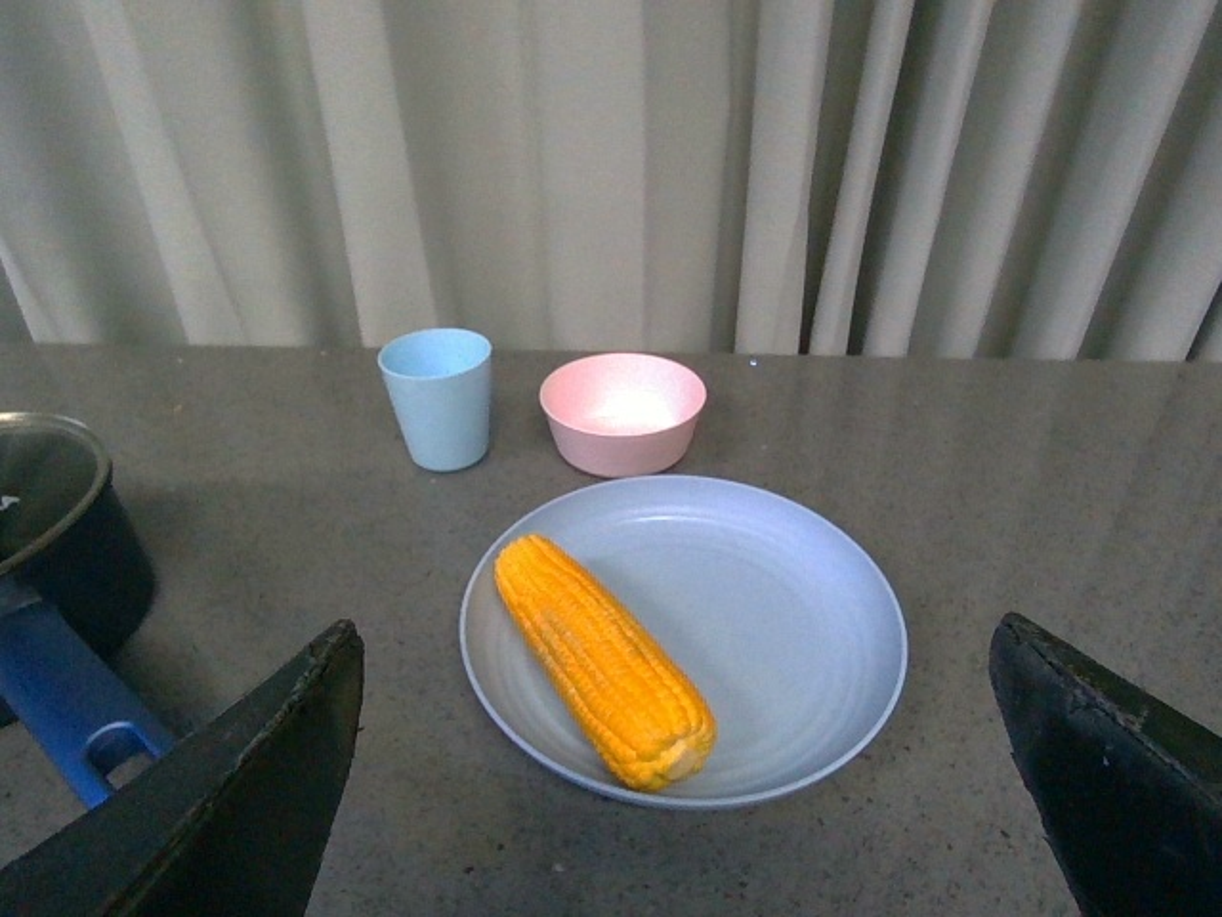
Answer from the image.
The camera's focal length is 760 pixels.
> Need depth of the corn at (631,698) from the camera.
32.2 cm
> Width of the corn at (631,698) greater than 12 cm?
no
